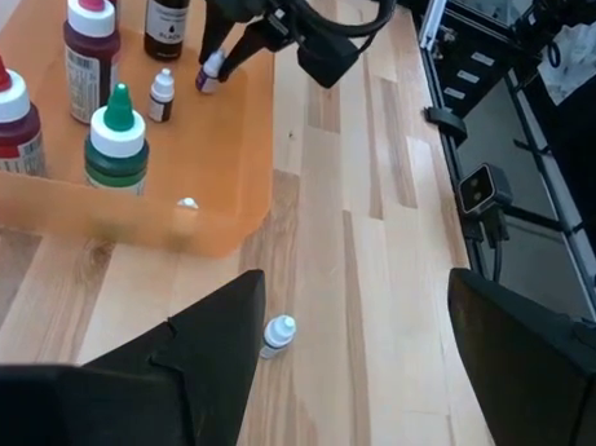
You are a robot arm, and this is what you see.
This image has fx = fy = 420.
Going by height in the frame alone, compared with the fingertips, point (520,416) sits lower.
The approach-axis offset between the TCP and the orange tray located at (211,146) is 277 mm.
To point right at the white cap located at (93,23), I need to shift 159 mm to the left and 82 mm up.
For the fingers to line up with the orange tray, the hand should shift 110 mm to the left.
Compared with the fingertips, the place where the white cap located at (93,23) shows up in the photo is higher.
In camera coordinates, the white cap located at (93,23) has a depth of 268 mm.
